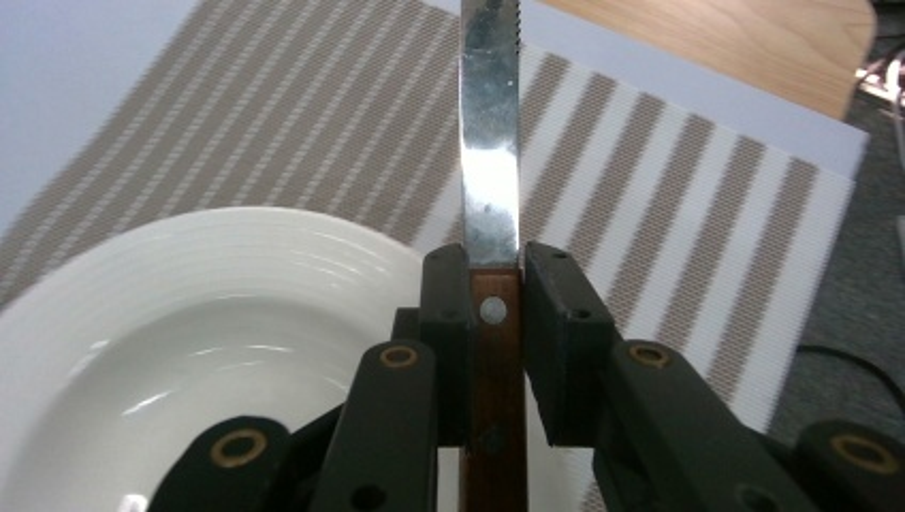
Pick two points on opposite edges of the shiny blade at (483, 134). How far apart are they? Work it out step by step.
Physical size: about 1.1 cm
Opposite edges: (462, 134), (517, 134)
Size in pixels = 517 - 462 = 55 px
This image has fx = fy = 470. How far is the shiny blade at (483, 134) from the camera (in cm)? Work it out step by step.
Depth = focal length * physical size / size in pixels = 470 * 1.1 / 55 = 9.4 cm
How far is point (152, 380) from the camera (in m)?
0.165
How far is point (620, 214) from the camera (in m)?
0.189
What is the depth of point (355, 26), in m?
0.217
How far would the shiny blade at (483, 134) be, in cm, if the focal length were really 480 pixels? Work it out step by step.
Depth = focal length * physical size / size in pixels = 480 * 1.1 / 55 = 9.6 cm
